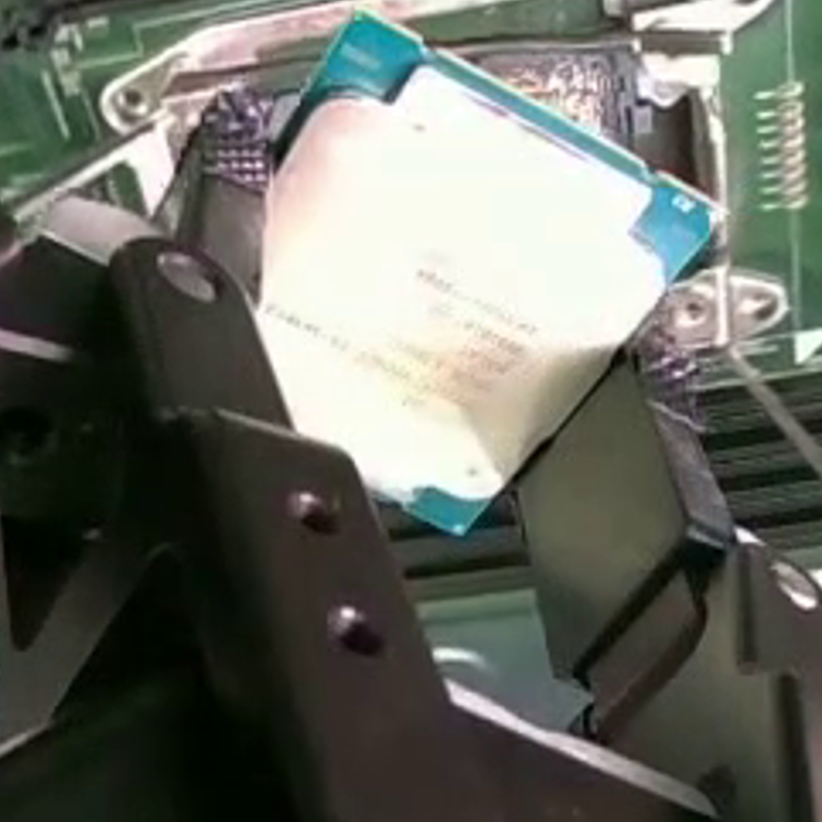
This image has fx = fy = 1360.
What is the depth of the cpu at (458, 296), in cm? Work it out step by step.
Actual size ~ 4.3 cm
Edges: (267, 186), (598, 377)
Size in the image = sqrt((598 - 267)**2 + (377 - 186)**2) = 382 px
Depth = focal length * actual size / size in the image = 1360 * 4.3 / 382 = 15.3 cm
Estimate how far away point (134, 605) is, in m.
0.090
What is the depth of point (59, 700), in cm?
9.4
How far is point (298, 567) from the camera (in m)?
0.080
